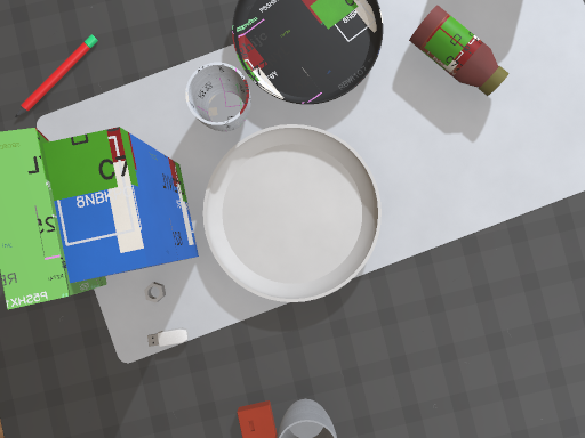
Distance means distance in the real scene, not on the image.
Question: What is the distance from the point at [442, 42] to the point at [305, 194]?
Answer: 21.4 centimetres.

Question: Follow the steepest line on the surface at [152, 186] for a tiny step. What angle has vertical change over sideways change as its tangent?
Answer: 90°.

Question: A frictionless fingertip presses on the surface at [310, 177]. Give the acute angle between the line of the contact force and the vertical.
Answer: 0°.

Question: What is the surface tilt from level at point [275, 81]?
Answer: 1°.

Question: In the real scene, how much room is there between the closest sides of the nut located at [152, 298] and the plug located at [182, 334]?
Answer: 3.3 centimetres.

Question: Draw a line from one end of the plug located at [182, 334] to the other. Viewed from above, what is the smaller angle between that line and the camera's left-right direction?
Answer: 9°.

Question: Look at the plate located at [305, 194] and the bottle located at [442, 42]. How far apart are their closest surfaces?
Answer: 13.2 centimetres.

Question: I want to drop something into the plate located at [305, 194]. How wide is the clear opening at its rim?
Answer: 18.5 centimetres.

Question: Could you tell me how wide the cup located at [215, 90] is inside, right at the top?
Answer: 5.8 centimetres.

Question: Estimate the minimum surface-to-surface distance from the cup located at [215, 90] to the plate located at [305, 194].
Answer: 1.4 centimetres.

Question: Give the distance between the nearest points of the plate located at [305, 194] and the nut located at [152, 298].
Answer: 6.9 centimetres.

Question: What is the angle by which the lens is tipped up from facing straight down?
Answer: 3°.

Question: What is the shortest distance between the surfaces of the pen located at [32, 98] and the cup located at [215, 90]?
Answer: 14.0 centimetres.

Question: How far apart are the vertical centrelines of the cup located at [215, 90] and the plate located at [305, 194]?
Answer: 13.8 centimetres.

